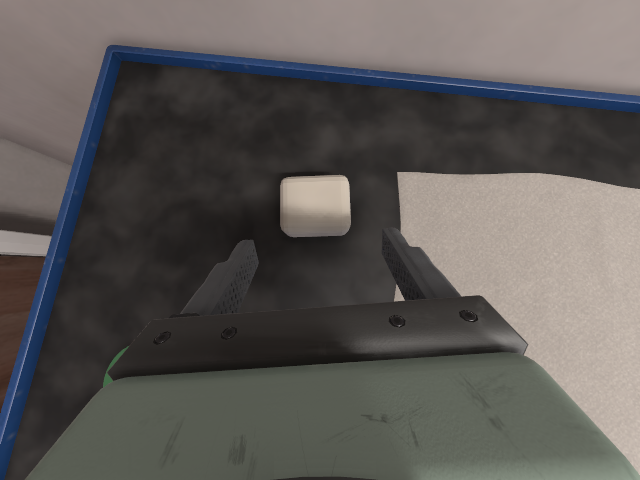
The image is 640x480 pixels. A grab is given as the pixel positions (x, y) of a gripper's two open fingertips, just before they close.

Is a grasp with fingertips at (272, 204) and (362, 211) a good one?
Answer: Yes

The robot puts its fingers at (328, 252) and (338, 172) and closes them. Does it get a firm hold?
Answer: Yes

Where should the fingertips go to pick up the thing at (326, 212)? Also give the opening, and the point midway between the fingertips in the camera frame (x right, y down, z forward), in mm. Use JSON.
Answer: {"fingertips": [[274, 211], [360, 209]], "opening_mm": 80, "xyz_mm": [-3, -28, 216]}

